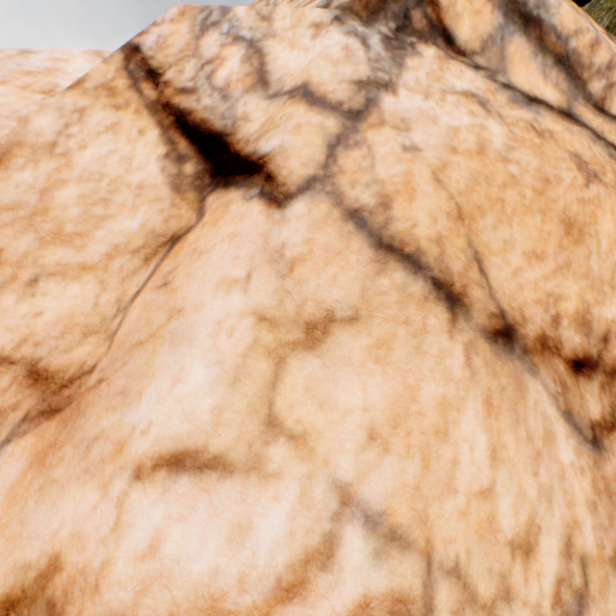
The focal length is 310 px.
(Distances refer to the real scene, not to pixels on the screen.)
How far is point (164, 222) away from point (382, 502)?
3008 millimetres

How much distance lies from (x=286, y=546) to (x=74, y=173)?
380cm

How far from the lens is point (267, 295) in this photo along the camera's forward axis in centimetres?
223

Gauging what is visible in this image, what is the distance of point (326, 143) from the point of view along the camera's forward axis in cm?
287

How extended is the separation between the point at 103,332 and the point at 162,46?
3.58 metres

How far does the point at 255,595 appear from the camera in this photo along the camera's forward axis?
1.58 m

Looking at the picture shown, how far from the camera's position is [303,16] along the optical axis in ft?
12.4

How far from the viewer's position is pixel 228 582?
1591 millimetres

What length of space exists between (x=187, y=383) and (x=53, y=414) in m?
1.27

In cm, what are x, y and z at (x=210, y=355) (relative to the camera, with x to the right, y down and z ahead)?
(-64, 31, 202)

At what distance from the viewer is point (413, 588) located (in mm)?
1649

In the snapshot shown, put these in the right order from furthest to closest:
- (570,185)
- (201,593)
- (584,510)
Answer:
(570,185), (584,510), (201,593)

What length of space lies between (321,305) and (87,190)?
9.08 ft

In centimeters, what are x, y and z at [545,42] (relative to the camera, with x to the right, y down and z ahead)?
(345, -386, 448)

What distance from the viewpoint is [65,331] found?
9.05ft

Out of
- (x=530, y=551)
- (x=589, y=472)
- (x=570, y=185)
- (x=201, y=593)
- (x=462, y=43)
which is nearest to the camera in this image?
(x=201, y=593)

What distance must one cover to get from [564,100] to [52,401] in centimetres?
704

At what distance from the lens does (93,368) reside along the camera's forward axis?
2.54 meters

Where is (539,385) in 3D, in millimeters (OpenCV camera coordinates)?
(1949, 652, 2594)

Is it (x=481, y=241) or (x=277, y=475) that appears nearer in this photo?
(x=277, y=475)

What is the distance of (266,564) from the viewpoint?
1.63 metres

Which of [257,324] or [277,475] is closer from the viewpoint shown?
[277,475]

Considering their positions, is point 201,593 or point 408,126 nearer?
point 201,593
